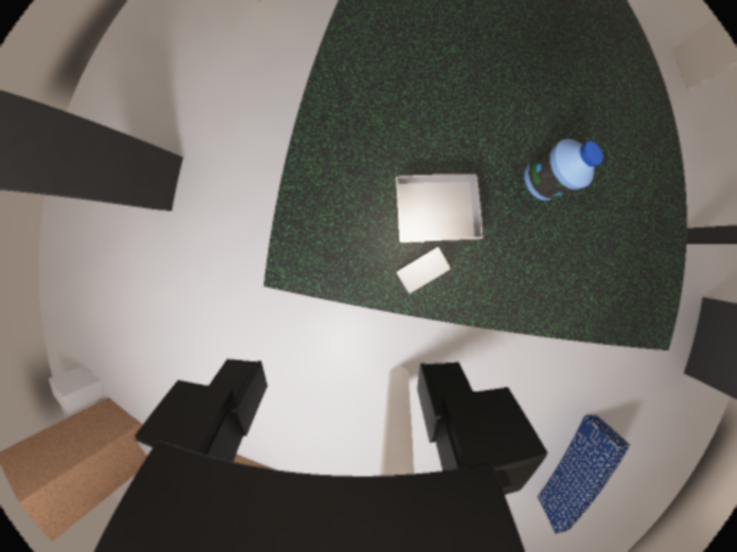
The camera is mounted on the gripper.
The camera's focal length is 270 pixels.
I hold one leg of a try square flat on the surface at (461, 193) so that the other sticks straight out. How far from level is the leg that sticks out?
90°
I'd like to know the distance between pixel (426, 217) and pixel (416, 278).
4 inches
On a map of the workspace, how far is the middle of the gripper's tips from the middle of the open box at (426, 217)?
6 inches
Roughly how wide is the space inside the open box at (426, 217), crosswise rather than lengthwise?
3 inches
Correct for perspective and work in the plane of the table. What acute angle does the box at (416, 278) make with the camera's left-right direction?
31°
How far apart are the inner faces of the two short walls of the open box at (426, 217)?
4 inches
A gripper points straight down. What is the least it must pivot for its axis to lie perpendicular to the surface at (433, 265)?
0°
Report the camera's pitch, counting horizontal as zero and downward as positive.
83°
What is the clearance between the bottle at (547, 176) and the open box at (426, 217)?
4 inches
